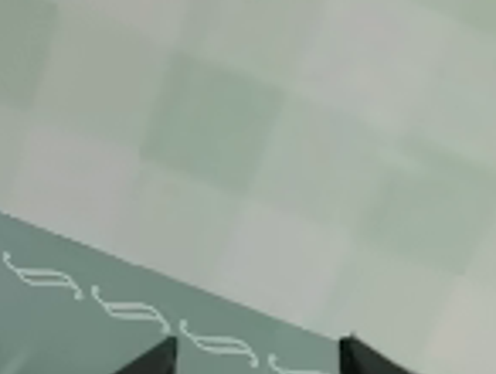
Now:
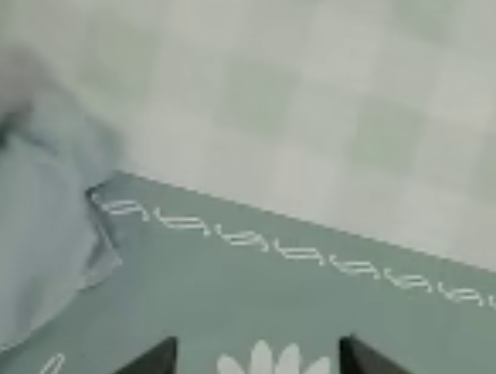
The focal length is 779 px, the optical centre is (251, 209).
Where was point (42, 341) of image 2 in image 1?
out of view
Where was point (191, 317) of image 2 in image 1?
out of view
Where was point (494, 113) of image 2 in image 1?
out of view
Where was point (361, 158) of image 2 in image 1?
out of view
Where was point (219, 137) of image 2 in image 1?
out of view
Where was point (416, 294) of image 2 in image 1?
out of view
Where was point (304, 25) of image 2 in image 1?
out of view
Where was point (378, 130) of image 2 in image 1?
out of view
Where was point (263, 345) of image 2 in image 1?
out of view
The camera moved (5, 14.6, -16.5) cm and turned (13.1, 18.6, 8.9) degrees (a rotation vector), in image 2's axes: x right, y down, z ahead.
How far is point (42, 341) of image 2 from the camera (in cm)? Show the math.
Same point in image 1: out of view, so can't triangulate
Estimated depth ≈ 44.1 cm
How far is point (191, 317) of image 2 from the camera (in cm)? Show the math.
Same point in image 1: out of view, so can't triangulate
Estimated depth ≈ 45.8 cm
